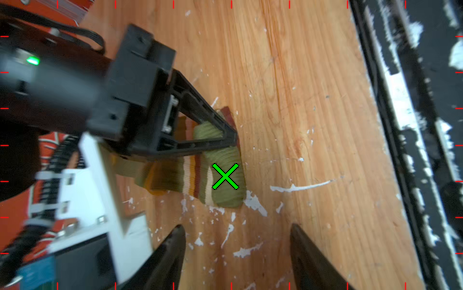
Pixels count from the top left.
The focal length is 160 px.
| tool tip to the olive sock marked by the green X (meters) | 0.064 |
